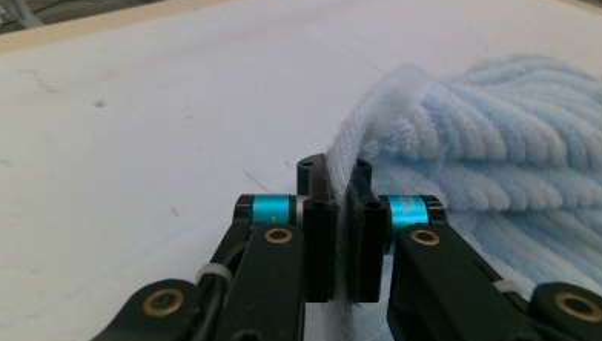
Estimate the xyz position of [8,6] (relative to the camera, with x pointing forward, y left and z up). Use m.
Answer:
(1.411, 1.259, 0.704)

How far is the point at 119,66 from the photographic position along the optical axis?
0.238 metres

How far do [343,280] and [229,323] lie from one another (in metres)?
0.046

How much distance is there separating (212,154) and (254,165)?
0.99 inches

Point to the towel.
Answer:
(495, 129)

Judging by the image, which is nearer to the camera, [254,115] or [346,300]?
[346,300]

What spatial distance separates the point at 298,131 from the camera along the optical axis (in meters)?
0.210

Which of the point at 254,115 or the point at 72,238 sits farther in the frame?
the point at 254,115

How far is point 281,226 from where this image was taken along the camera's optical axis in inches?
2.92

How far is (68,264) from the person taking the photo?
14.0 centimetres

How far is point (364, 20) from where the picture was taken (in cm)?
32.8

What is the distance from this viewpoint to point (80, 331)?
12.5 centimetres

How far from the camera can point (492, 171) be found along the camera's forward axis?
15.6 cm

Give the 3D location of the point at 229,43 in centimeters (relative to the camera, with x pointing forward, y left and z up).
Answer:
(27.4, 5.9, 10.5)

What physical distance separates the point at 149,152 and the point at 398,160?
0.135m

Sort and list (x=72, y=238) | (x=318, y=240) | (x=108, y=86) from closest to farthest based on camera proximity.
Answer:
(x=318, y=240), (x=72, y=238), (x=108, y=86)

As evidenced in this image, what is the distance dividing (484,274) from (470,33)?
1.124 feet

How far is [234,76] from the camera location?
244 millimetres
